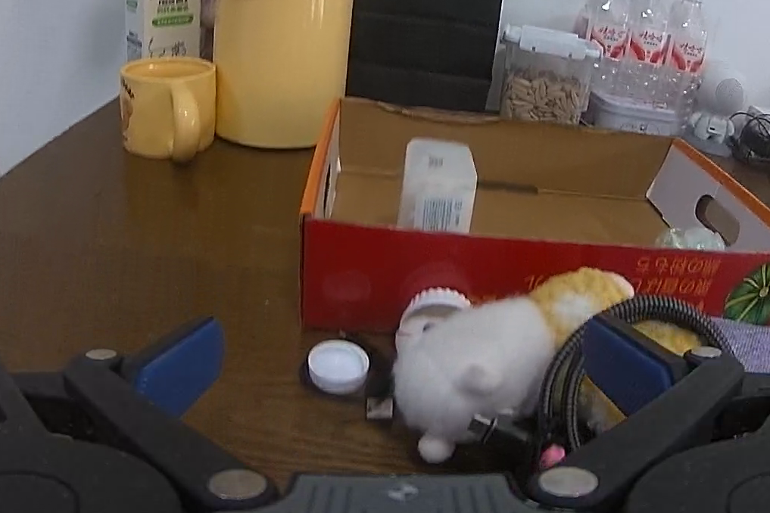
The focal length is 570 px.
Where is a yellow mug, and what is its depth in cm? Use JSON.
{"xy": [166, 96], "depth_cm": 46.6}
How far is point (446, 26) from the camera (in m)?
0.64
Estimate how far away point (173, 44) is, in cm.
59.1
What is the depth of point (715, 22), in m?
0.74
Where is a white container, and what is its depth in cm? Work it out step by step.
Position in the image: (439, 171)
Edges: (403, 181), (475, 190)
Size in pixels = √((475 − 403)² + (190 − 181)²) = 73 px
Real size ≈ 4.3 cm
Depth = focal length × real size ÷ size in pixels = 570 × 4.3 ÷ 73 = 33.6 cm
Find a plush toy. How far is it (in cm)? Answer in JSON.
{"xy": [477, 362], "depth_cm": 20.7}
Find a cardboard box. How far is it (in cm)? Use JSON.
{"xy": [565, 198], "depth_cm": 51.7}
